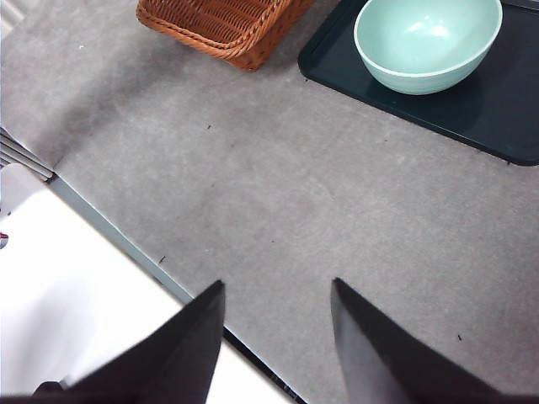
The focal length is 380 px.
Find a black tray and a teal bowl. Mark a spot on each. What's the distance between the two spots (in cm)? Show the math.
Black tray: at (489, 111), depth ~ 33.7 cm
Teal bowl: at (419, 46), depth ~ 38.5 cm
Difference across the image ~ 8.8 cm
Depth difference = 38.5 - 33.7 = 4.8 cm
Total distance = sqrt(difference across the image**2 + depth difference**2) = sqrt(8.8**2 + 4.8**2) = 10.0 cm
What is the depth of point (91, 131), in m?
0.492
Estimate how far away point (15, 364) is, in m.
0.385
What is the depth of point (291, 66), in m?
0.432
